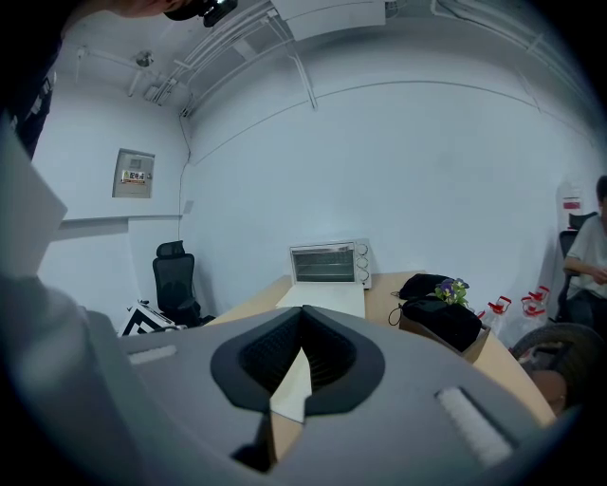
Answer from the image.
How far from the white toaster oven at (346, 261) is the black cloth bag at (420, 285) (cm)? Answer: 36.7
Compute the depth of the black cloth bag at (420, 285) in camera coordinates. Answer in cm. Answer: 52.7
